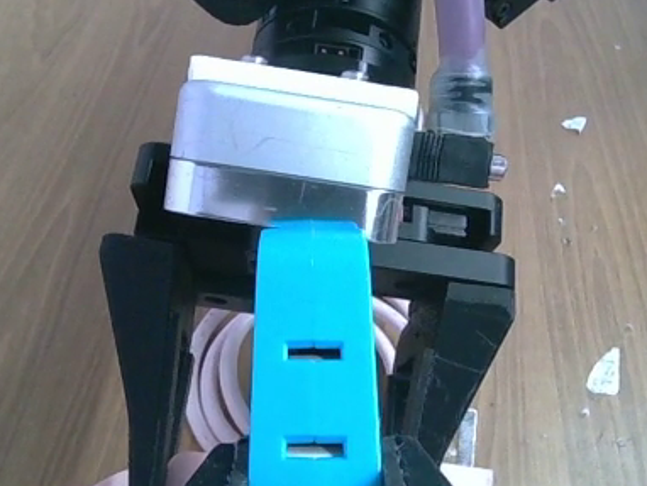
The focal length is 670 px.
distance camera the surface at column 131, row 229 Roughly 0.336 metres.
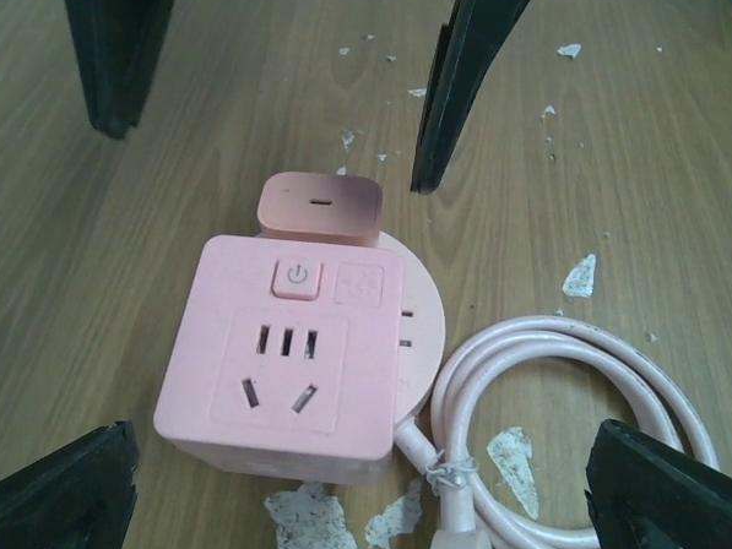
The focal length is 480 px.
distance camera the surface at column 391, row 504 Roughly 0.185 metres.
